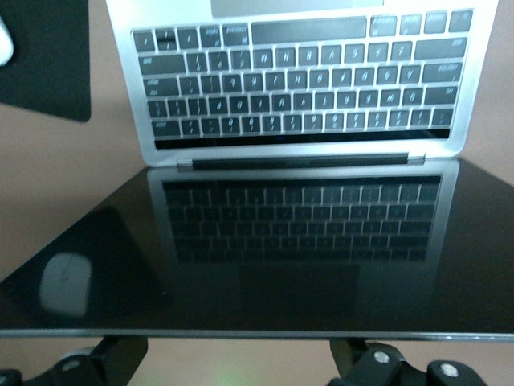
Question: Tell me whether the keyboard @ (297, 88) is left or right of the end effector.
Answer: right

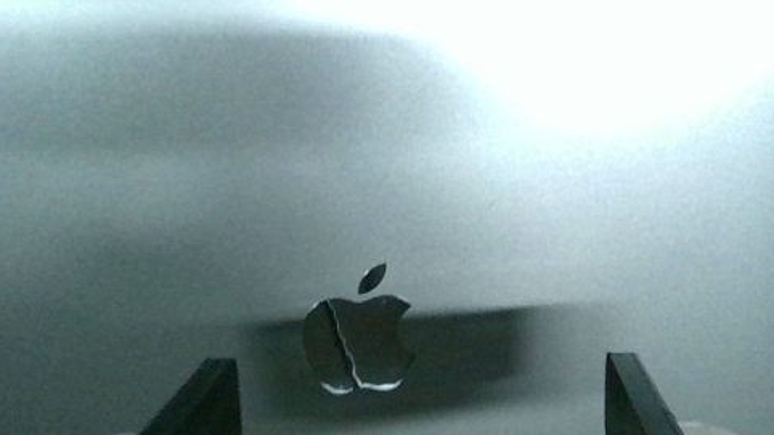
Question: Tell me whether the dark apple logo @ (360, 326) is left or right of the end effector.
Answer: left

